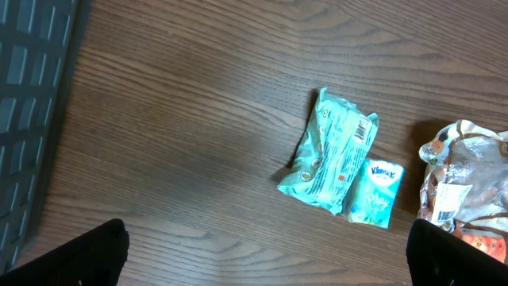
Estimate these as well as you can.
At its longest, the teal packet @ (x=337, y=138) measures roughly 119mm.
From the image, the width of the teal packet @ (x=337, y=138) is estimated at 69mm.
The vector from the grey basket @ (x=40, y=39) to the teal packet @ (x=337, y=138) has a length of 271mm.
